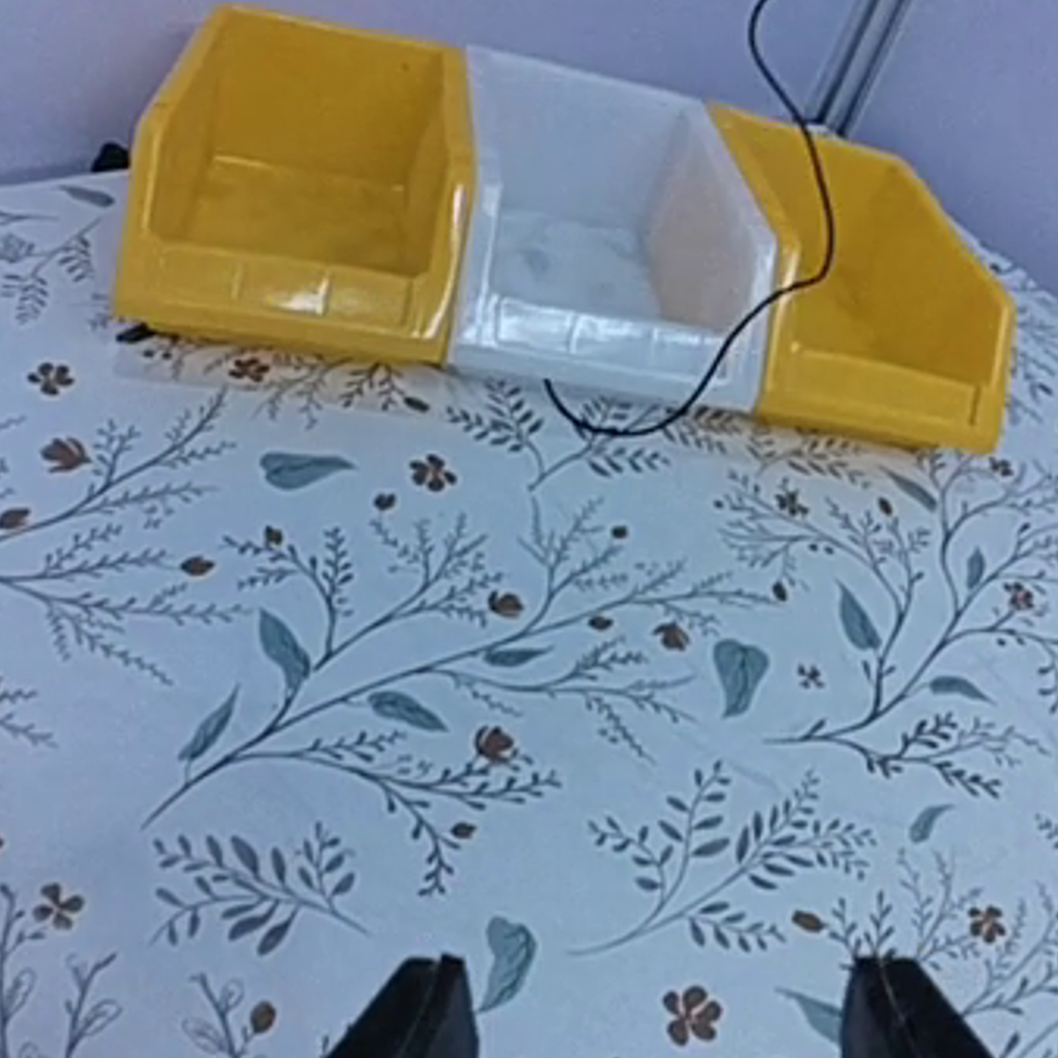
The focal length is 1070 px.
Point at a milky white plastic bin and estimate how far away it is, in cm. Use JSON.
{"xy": [621, 245], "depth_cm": 52.5}
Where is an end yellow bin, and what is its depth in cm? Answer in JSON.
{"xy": [302, 164], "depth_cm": 47.5}
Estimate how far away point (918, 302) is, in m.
0.507
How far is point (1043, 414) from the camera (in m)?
0.557
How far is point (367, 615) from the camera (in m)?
0.311
